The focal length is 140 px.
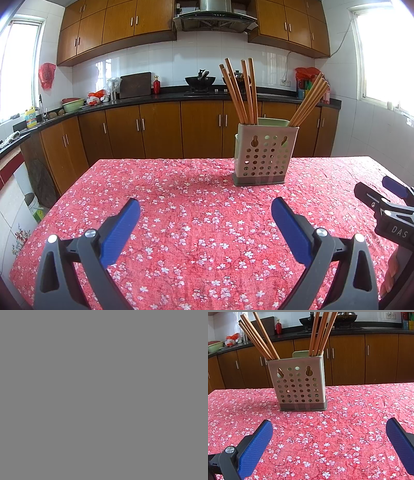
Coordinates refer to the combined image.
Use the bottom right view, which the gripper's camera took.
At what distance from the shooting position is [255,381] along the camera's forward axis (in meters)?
1.608

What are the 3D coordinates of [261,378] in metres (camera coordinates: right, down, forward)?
(-0.602, -0.204, 1.574)

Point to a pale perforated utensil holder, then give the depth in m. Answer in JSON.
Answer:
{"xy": [300, 384], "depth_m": 0.324}

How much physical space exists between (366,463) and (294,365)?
9.53 inches

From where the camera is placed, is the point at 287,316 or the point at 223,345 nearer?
the point at 287,316

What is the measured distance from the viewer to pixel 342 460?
21.1 cm

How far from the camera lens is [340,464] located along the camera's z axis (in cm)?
20.4

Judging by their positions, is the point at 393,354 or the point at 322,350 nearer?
the point at 322,350

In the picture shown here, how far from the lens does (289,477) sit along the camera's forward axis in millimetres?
193

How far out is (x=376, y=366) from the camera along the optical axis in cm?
137.1

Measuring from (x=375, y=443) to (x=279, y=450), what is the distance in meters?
0.183

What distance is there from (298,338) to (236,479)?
4.649 ft

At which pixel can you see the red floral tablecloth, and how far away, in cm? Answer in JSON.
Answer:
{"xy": [352, 436], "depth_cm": 25.5}

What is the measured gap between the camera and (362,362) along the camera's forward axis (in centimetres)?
137.1

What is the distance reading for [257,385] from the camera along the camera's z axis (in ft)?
5.350

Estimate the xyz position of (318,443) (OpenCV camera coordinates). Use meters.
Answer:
(0.013, 0.091, 0.256)

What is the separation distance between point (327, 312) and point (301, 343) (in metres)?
1.204

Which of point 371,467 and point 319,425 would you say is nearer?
point 371,467

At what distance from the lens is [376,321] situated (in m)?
1.584
